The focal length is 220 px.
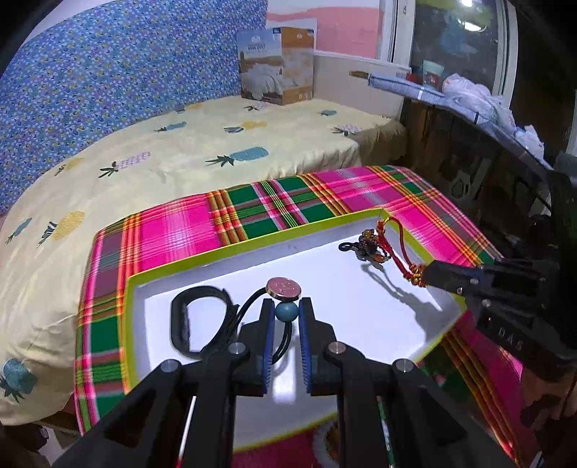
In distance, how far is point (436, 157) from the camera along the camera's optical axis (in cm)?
95.5

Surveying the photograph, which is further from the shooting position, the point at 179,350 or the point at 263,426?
the point at 179,350

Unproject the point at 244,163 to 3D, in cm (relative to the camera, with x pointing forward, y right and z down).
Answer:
(52.2, -10.2, -21.1)

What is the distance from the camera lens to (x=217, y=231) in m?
0.246

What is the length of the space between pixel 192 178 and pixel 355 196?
0.370m

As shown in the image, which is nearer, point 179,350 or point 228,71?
point 179,350

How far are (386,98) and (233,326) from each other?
4.369ft

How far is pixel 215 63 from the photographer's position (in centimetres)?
96.2

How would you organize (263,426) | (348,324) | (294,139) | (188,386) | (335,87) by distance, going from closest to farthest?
(188,386)
(263,426)
(348,324)
(294,139)
(335,87)

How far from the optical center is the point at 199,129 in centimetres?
76.0

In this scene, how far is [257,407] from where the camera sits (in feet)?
0.413

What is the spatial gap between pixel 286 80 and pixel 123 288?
131.1 centimetres

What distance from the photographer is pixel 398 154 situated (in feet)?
3.089

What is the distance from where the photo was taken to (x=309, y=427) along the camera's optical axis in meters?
0.096

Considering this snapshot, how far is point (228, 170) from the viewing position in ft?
1.612

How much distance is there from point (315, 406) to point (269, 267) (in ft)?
0.436

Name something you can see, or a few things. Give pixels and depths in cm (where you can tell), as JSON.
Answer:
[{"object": "cardboard box", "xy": [277, 64], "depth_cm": 92.2}, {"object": "pineapple-print sheet", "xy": [180, 162], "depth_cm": 54.6}, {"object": "black bracelet", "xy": [190, 317]}, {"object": "round pink pendant", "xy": [283, 288], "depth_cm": 12.5}]

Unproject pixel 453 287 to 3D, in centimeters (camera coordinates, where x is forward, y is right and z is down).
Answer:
(12.9, 12.5, 3.0)
